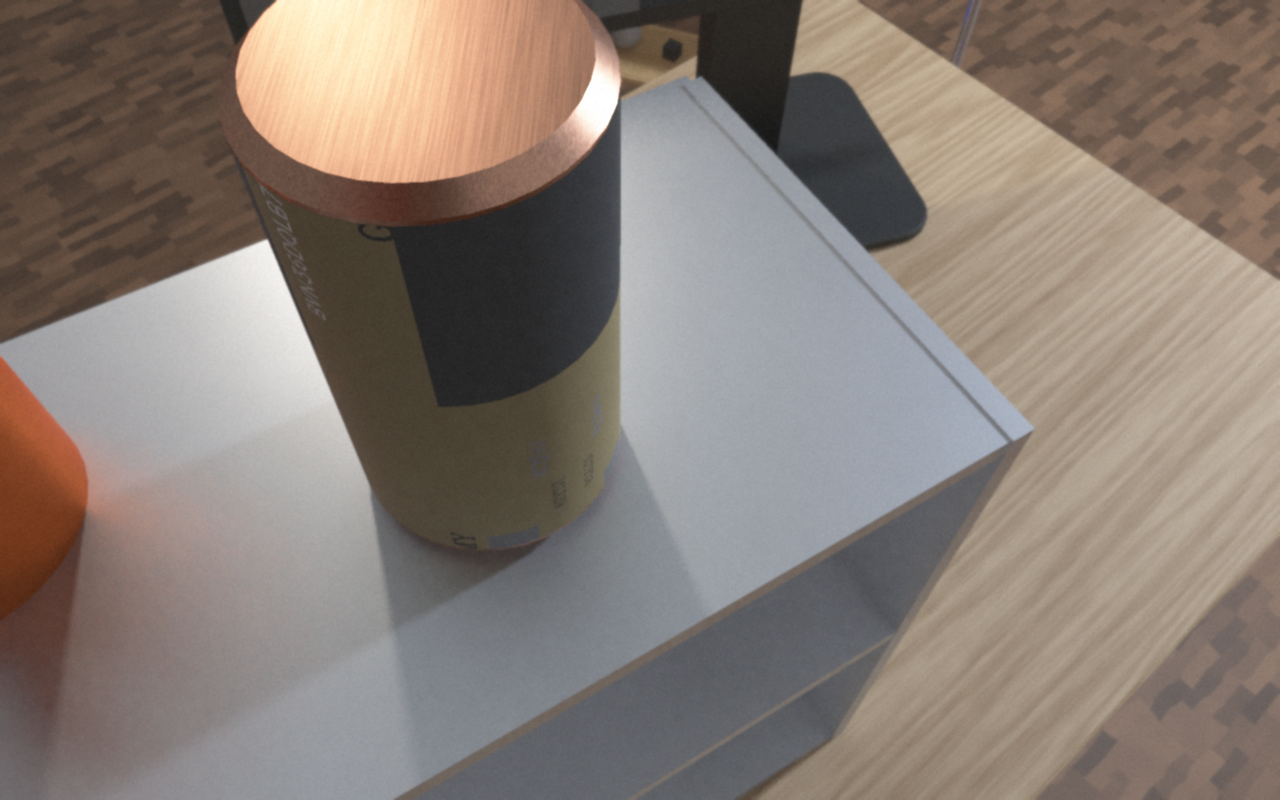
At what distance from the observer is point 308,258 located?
168 millimetres

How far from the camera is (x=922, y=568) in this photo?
349 mm

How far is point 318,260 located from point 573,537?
4.38 inches

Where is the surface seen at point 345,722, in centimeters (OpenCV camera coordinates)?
(-6.5, 7.2, 23.0)

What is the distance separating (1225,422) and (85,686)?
0.61 m

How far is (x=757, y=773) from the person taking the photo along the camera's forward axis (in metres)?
0.49

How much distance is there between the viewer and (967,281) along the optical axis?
26.57 inches

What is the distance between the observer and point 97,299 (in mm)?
1516

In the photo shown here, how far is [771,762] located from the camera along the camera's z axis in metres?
0.50

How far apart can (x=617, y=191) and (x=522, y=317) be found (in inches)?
1.15

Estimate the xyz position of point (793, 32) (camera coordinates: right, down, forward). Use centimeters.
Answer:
(9.4, -22.5, 63.4)

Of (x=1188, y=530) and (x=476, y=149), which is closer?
(x=476, y=149)

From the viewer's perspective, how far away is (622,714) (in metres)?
0.37

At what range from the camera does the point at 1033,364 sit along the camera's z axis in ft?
2.10

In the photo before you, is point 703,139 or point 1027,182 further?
point 1027,182

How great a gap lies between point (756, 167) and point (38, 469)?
0.710ft

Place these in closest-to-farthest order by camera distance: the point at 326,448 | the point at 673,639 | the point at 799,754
1. the point at 673,639
2. the point at 326,448
3. the point at 799,754
